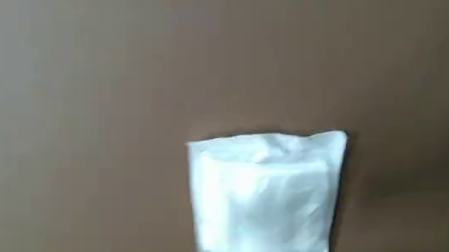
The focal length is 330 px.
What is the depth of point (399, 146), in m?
0.190
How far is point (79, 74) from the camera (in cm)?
17.1
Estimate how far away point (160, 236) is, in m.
0.223
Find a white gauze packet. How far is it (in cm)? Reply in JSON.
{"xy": [264, 189], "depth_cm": 18.9}
